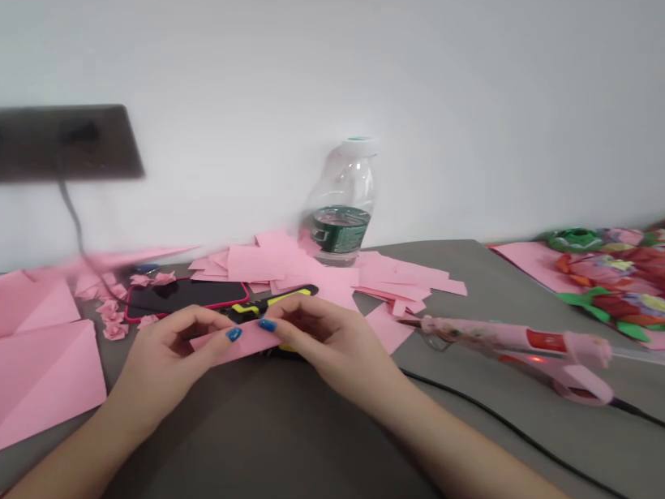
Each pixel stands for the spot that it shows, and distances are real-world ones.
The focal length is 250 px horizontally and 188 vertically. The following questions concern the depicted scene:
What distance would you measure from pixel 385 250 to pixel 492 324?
0.663ft

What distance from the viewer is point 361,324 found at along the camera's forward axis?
0.217 metres

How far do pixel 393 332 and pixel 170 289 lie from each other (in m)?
0.271

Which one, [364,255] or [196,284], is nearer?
[196,284]

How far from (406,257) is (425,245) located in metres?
0.063

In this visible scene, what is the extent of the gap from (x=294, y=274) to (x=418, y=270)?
0.568 ft

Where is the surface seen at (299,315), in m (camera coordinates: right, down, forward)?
(-0.030, 0.083, 0.252)

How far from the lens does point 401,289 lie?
1.190 ft

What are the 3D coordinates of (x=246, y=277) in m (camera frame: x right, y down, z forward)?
(-0.107, 0.050, 0.324)

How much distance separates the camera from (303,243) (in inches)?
14.02

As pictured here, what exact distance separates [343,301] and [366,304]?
0.026 m

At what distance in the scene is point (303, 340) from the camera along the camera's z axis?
0.666 ft

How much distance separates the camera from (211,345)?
0.179 m

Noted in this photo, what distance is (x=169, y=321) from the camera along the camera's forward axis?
0.172 meters

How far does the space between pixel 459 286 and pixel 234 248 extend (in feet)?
0.936

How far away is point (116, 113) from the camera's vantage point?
0.156m

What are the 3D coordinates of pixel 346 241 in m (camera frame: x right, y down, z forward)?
(0.013, -0.013, 0.328)

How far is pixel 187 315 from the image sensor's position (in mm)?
182

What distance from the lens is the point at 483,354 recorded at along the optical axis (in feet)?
1.099
